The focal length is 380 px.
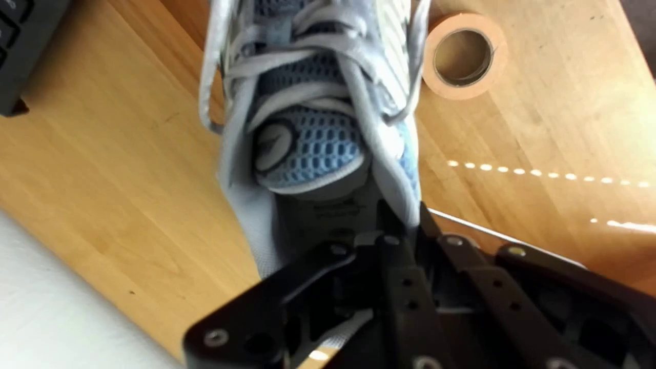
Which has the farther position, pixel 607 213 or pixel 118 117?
pixel 607 213

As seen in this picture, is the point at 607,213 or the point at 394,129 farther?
the point at 607,213

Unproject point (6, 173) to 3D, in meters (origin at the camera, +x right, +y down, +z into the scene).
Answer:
(-0.252, -0.009, 0.293)

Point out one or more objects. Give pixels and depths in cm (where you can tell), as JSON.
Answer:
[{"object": "loose lace", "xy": [212, 45]}, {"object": "blue running shoe", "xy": [315, 141], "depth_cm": 12.5}]

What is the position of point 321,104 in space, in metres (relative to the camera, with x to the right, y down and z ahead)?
(-0.003, -0.027, 0.125)

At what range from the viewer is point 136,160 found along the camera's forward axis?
26.1 cm

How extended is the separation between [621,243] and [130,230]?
2.582 feet

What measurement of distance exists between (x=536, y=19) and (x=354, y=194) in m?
0.538

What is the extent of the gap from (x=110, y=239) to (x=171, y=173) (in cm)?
9.7

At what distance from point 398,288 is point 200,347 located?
0.048 meters

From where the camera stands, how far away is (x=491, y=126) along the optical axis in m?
0.622

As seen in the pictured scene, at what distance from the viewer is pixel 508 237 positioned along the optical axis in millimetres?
717

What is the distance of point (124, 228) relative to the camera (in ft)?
0.970

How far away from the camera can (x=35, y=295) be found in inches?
13.08

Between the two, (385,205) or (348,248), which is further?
(385,205)

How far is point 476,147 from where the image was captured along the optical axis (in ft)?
2.115

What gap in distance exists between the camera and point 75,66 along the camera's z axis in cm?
23.3

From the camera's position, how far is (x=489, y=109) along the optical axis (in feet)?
2.002
